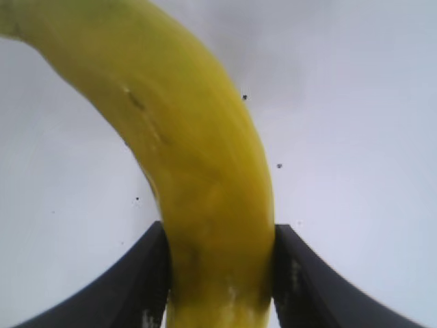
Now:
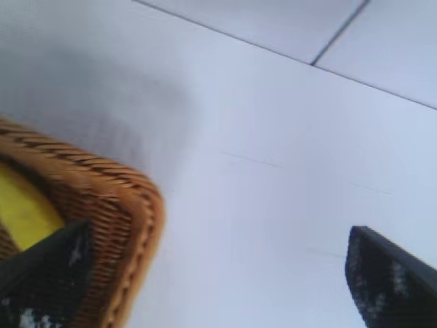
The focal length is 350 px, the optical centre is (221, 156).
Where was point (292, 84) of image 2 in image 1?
out of view
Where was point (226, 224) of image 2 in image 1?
out of view
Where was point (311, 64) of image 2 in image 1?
out of view
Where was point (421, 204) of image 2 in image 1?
out of view
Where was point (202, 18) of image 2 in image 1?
out of view
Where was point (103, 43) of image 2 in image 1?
out of view
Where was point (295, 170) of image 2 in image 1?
out of view
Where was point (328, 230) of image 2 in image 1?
out of view
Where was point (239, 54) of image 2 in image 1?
out of view
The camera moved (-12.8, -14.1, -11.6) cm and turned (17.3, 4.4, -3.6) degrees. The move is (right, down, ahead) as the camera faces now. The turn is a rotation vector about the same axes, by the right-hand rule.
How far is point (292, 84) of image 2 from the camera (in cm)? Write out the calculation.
In image 1: out of view, so can't triangulate
Depth ≈ 35.9 cm
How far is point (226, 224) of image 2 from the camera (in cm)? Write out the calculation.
In image 1: out of view, so can't triangulate
Depth ≈ 33.5 cm
